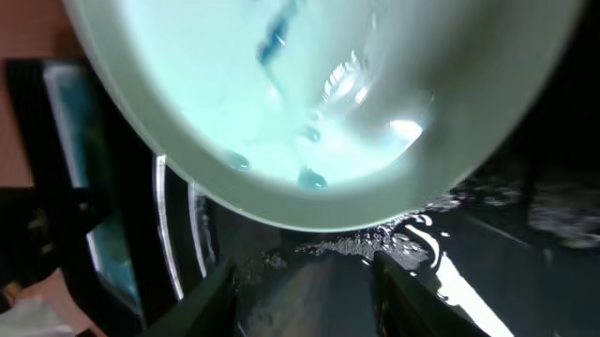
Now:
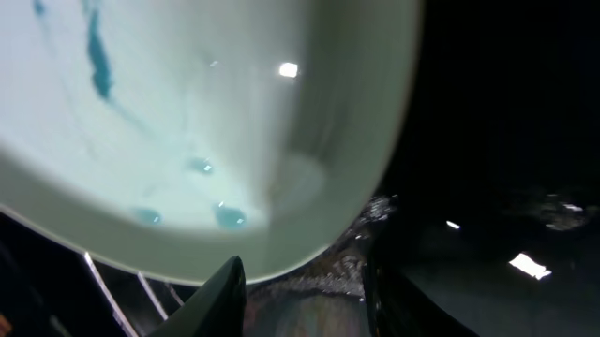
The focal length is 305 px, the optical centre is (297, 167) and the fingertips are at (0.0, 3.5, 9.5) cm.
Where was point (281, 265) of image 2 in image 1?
[338, 225]
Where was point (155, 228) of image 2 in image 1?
[240, 172]
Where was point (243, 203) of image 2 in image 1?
[330, 172]
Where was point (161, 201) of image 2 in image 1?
[257, 153]
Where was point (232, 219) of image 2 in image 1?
[312, 182]
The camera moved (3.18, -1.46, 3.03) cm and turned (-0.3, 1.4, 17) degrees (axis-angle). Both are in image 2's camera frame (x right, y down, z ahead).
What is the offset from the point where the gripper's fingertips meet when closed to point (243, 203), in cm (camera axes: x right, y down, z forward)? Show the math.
Match in image 1: (330, 172)
Lens distortion: small
Without the rotation = (330, 172) rotated by (0.3, -1.4, -17) degrees = (322, 162)
Shift in x = 322 − 243 = 79 px
Pixels from centre = 322 − 297 = 25 px
Depth = (focal length × move right − pixels from centre × move ahead) / shift = (305 × 3.18 − 25 × 3.03) / 79 = (969.9 − 75.75) / 79 = 894.15 / 79 = 11.3 cm
Right of the camera = (x − centre x) × depth / focal length = (243 − 297) × 11.3 / 305 = -2.0 cm
Down from the camera = (y − centre y) × depth / focal length = (203 − 167) × 11.3 / 305 = 1.3 cm
Offset = (right, down, depth) − fingertips = (-2.0, 1.3, 11.3) − (0.0, 3.5, 9.5) = (-2.0, -2.2, 1.8) cm
Would closing now pinch that exact spot? no
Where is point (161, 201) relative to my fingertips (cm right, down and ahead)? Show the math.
Match in image 1: (257, 153)
Lens distortion: small
Without the rotation = (257, 153) rotated by (0.3, -1.4, -17) degrees = (247, 165)
Shift in x = 247 − 161 = 86 px
Pixels from centre = 247 − 297 = -50 px
Depth = (focal length × move right − pixels from centre × move ahead) / shift = (305 × 3.18 − (-50) × 3.03) / 86 = (969.9 − (-151.5)) / 86 = 1121.4 / 86 = 13.0 cm
Right of the camera = (x − centre x) × depth / focal length = (161 − 297) × 13.0 / 305 = -5.8 cm
Down from the camera = (y − centre y) × depth / focal length = (201 − 167) × 13.0 / 305 = 1.4 cm
Offset = (right, down, depth) − fingertips = (-5.8, 1.4, 13.0) − (0.0, 3.5, 9.5) = (-5.8, -2.1, 3.5) cm
Would closing now pinch that exact spot? no
